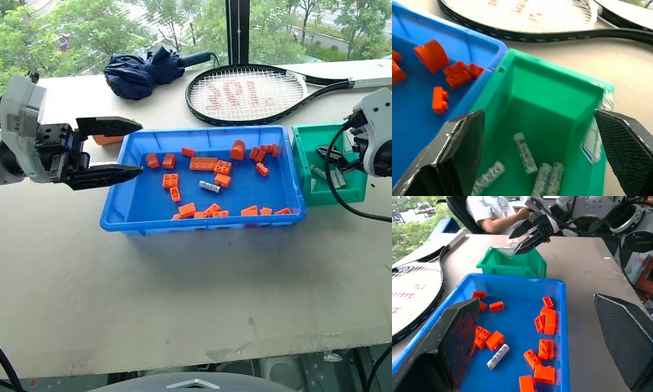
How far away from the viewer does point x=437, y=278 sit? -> Point x=437, y=278 is at a depth of 473 mm.
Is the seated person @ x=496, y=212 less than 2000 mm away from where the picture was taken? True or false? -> true
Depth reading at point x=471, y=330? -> Point x=471, y=330 is at a depth of 86 mm.
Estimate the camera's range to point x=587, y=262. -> From the viewpoint of this photo, point x=587, y=262 is 524 mm away.
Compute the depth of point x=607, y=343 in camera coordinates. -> Point x=607, y=343 is at a depth of 86 mm.
